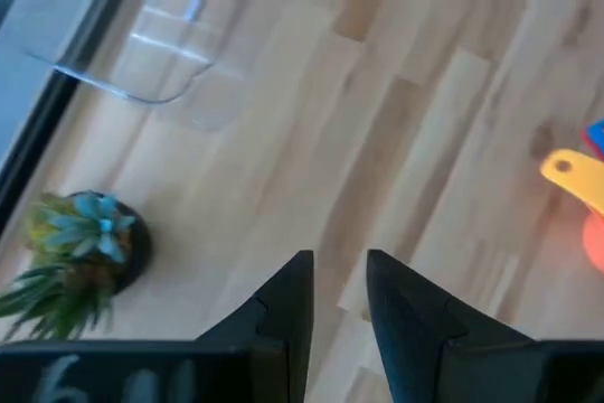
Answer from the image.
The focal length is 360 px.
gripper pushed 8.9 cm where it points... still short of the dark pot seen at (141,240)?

Yes.

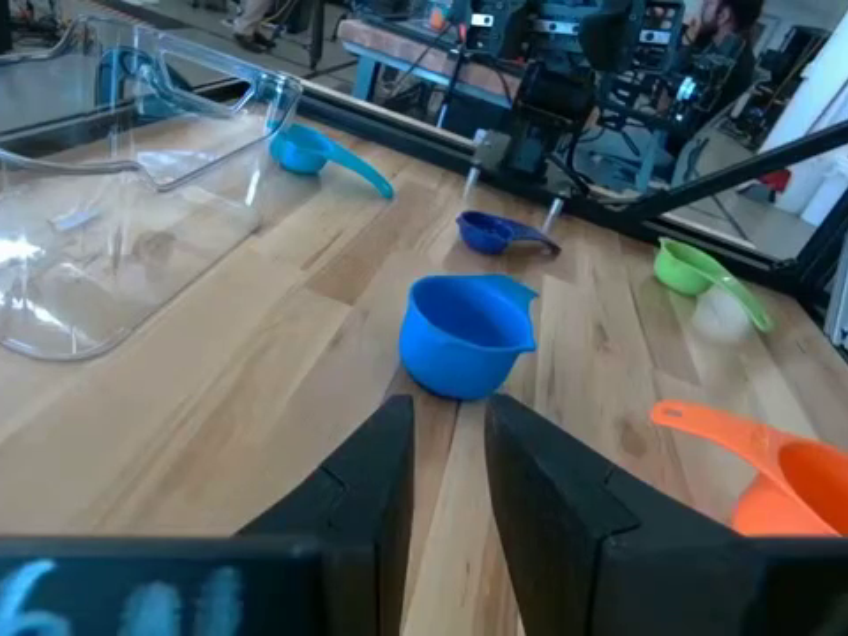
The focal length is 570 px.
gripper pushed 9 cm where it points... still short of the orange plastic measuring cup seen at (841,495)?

Yes.

